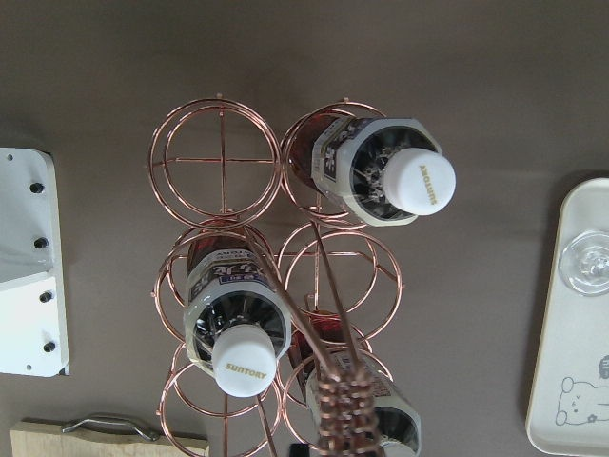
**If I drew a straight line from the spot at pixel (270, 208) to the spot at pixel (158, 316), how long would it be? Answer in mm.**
~179 millimeters

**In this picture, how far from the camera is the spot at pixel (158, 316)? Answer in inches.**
Depth: 19.6 inches.

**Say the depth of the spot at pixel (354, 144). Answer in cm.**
It's about 24.4 centimeters away.

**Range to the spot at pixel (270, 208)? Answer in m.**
Its depth is about 0.462 meters.

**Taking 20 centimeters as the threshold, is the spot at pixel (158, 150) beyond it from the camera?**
yes

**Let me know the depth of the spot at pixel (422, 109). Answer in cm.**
43.2 centimeters or so.

